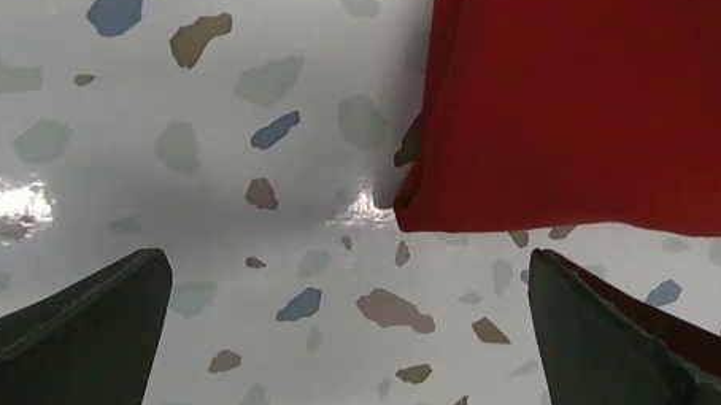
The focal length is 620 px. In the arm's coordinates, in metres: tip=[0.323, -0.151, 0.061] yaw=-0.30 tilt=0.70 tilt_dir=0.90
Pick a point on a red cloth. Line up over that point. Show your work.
Red cloth: pixel (653, 42)
Going straight down, the gripper lands at: (307, 208)
Gap right in the image ~ 0.108 m
Gap up in the image ~ 0.052 m
Image right, in the arm's axes = (cos(yaw), sin(yaw)) = (cos(-0.30), sin(-0.30)) = (0.955, -0.296)
Image up, in the arm's axes = (-sin(yaw), cos(yaw)) = (0.296, 0.955)
Move = gap right * image right + gap up * image up = 0.108 * (0.955, -0.296) + 0.052 * (0.296, 0.955) = (0.119, 0.018) m
Target = tip + move = (0.323, -0.151) + (0.119, 0.018) = (0.442, -0.133) m
Distance to move = sqrt(0.119**2 + 0.018**2) = 0.120 m
Lined up before moving (within 0.02 m)? 0.120 >= 0.02, so no
